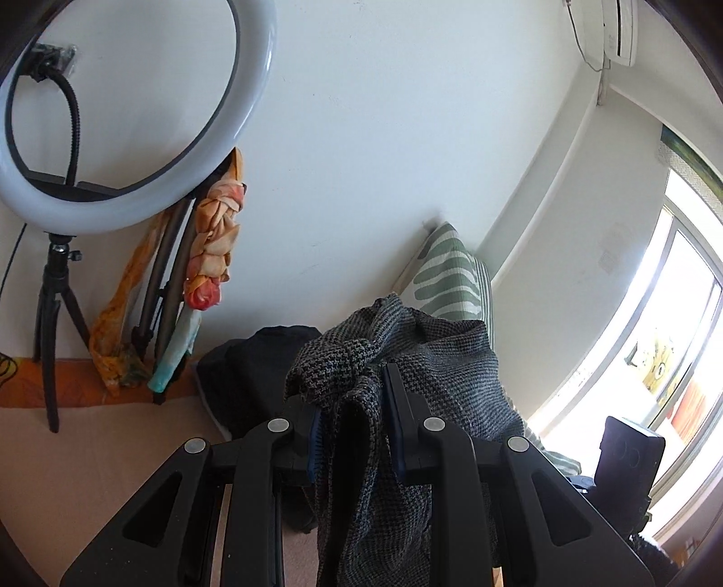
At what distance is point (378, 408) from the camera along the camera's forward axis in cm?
9.4

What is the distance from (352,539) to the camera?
8.1 centimetres

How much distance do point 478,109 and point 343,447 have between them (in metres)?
0.651

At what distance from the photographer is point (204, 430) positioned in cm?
27.3

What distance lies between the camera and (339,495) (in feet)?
0.299

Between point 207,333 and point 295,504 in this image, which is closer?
point 295,504

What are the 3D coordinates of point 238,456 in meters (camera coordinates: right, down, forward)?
(-0.033, 0.043, 0.063)

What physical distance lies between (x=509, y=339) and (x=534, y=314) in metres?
0.180

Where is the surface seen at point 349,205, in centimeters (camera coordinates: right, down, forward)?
(-1.2, -14.5, 40.8)

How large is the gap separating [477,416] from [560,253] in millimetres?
1365

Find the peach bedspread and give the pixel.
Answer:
(91,452)

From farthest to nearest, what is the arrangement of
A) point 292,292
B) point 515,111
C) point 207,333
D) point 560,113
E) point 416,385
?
point 560,113
point 515,111
point 292,292
point 207,333
point 416,385

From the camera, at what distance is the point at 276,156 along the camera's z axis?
27.8 centimetres

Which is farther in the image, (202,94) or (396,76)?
(396,76)

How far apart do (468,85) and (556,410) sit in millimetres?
1499

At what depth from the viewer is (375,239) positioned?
1.667ft

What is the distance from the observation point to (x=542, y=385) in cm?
111.5

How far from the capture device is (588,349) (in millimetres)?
997
